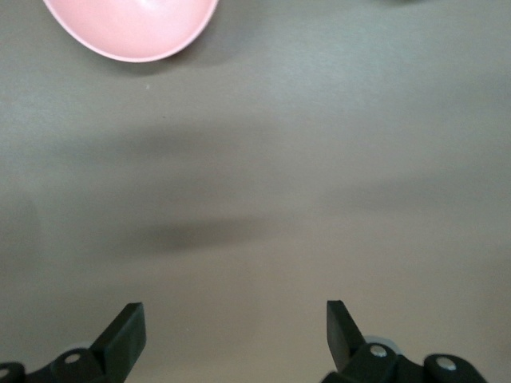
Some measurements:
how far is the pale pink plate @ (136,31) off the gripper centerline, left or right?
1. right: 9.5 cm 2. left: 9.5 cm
2. left: 9.5 cm
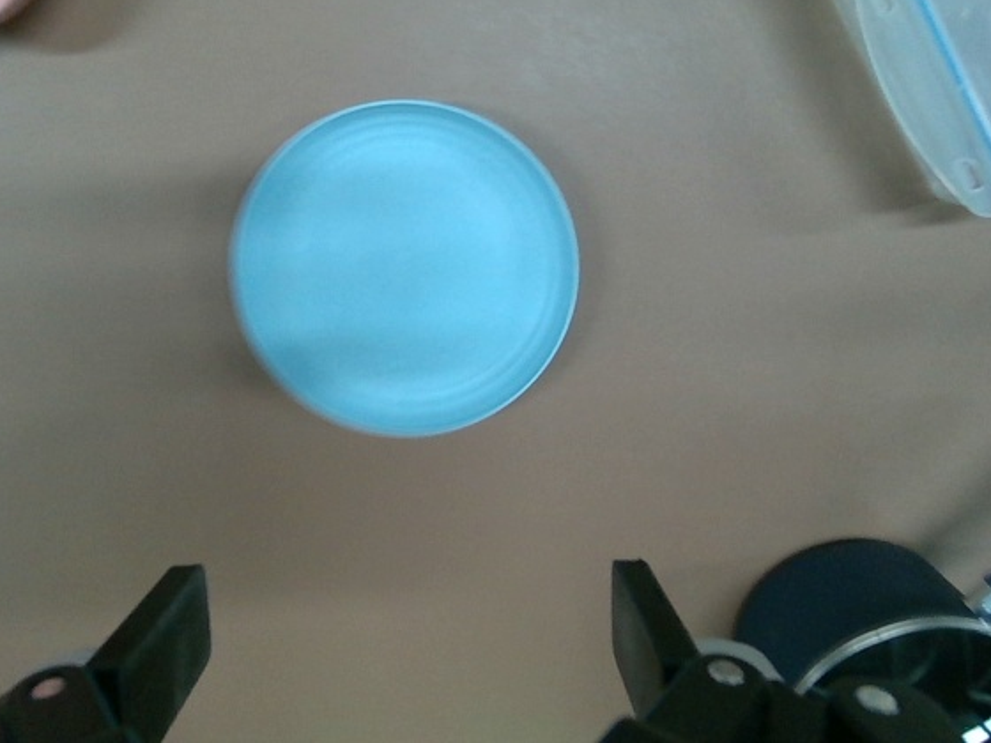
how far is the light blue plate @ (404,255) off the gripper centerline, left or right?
Left: 1.9 cm.
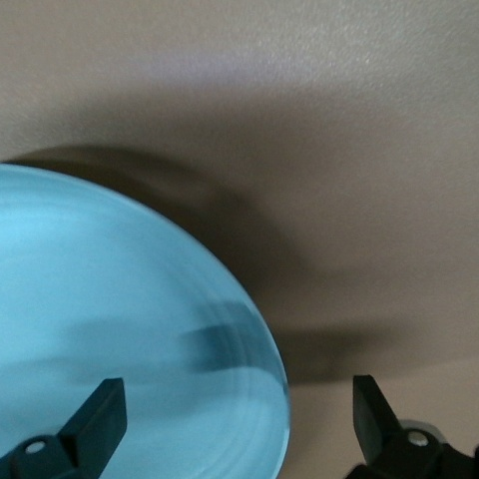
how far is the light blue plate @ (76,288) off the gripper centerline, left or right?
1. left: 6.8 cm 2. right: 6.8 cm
1. left: 6.8 cm
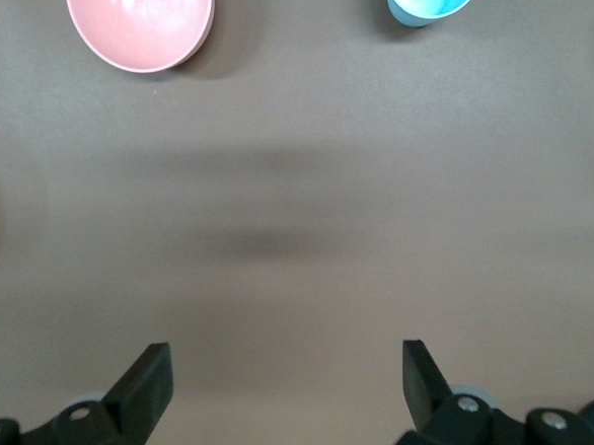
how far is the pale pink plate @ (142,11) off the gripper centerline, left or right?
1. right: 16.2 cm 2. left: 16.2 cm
2. left: 16.2 cm
